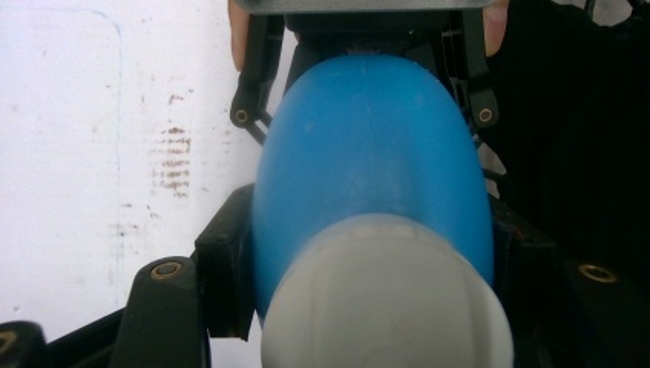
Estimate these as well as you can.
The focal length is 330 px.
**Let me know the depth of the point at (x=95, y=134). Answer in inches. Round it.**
Close to 14 inches.

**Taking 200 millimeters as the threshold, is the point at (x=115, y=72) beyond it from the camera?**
Yes.

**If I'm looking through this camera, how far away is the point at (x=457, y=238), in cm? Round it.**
It's 7 centimeters away.

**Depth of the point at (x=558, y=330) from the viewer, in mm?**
About 65 millimeters.

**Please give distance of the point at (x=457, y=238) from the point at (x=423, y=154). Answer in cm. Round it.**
I get 2 centimeters.

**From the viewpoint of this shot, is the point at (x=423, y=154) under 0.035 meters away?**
No.

